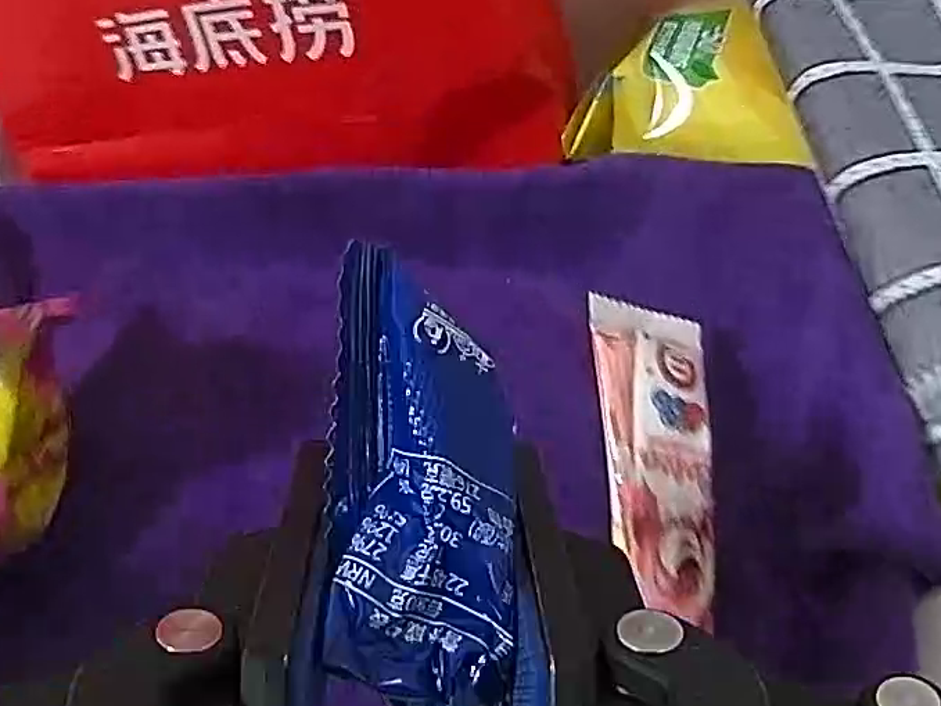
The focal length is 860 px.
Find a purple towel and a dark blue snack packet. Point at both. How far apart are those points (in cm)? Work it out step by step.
Purple towel: pixel (197, 348), depth: about 29.0 cm
Dark blue snack packet: pixel (420, 486), depth: about 9.4 cm
Offset in the image plane: about 7.8 cm
Depth offset = 29.0 - 9.4 = 19.6 cm
Straight-line distance = sqrt(offset in the image plane^2 + depth offset^2) = sqrt(7.8^2 + 19.6^2) = 21.1 cm
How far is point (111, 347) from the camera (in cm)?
29.9
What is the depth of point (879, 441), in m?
0.181
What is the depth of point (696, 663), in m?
0.069
